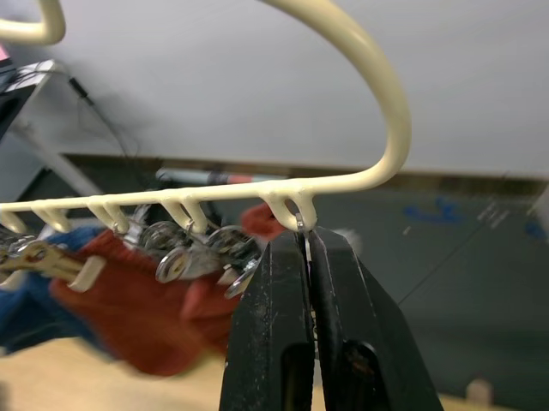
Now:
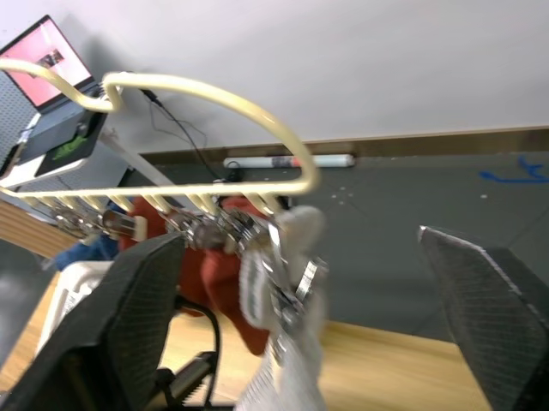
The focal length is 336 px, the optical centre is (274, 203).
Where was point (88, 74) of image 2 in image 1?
[6, 57]
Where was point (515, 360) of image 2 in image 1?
on the gripper
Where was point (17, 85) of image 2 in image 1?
out of view
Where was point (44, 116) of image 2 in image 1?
out of view
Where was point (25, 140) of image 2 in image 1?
out of view
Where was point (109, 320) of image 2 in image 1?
on the gripper
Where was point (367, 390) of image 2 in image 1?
out of view
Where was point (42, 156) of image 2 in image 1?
out of view
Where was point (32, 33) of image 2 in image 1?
out of view
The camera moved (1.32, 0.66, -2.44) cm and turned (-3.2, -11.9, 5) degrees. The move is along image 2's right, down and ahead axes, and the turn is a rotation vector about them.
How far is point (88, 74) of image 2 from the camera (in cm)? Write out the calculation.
Same point in image 1: (6, 57)
Lens distortion: small
Without the rotation = (6, 57) rotated by (3.2, 11.9, -5) degrees = (90, 74)
Disparity in x = 90 - 88 = 2 px, too small to triangulate
Depth by eye ~ 111.4 cm
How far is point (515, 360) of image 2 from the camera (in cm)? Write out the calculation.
Same point in image 1: it moves with the camera, so can't triangulate
Depth by eye ~ 6.6 cm
